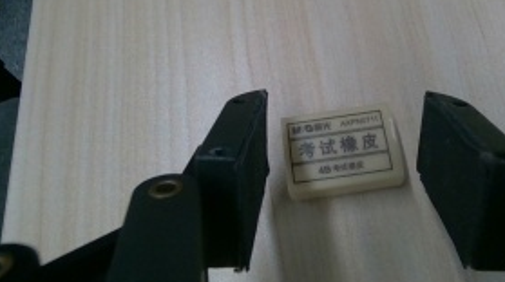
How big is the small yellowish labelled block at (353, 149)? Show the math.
Physical size ≈ 3.1 cm
Edge pixels: (287, 160), (398, 143)
Size in pixels = √((398 - 287)² + (160 - 143)²) = 112 px
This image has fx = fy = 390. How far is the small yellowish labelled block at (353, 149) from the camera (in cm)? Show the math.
Depth = focal length × physical size / size in pixels = 390 × 3.1 / 112 = 10.8 cm
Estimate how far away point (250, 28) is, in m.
0.14
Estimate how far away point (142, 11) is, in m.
0.15
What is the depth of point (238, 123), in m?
0.08
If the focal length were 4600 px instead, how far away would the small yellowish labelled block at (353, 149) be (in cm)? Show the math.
Depth = focal length × physical size / size in pixels = 4600 × 3.1 / 112 = 127.3 cm
